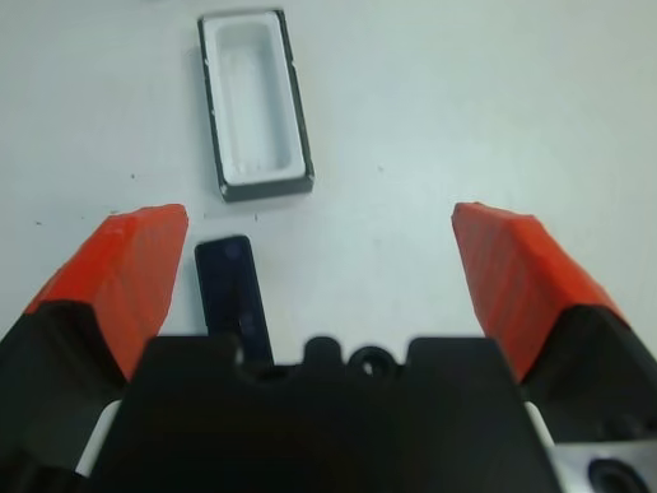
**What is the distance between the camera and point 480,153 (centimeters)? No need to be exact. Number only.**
23

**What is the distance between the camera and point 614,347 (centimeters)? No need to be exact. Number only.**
7

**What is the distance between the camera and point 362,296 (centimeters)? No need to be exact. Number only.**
20

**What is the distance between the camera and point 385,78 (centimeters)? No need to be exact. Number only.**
23

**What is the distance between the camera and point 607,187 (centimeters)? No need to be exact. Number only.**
23

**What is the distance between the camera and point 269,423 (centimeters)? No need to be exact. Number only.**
5

